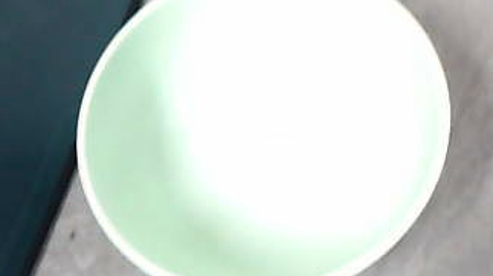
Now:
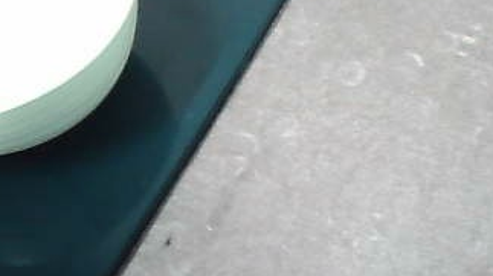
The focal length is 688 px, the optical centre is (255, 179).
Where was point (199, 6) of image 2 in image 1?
out of view
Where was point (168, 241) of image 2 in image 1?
[73, 234]
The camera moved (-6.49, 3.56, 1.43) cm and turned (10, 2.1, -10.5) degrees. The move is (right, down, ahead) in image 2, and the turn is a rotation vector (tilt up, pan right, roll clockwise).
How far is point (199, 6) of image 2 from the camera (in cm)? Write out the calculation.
Same point in image 1: out of view, so can't triangulate
Estimated depth ≈ 34.5 cm
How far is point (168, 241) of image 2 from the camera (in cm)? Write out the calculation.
Same point in image 1: (73, 234)
Lens distortion: small
With the camera's turn undone = (73, 234) rotated by (-10, -2.1, 10.5) degrees = (22, 320)
Disparity in x = 22 - 168 = -146 px
Pixels from centre = 22 - 255 = -233 px
Depth = (focal length * move right - pixels from centre * move ahead) / disparity = (688 * (-6.49) - (-233) * 1.43) / (-146) = (-4465.12 - (-333.19)) / (-146) = -4131.93 / (-146) = 28.3 cm
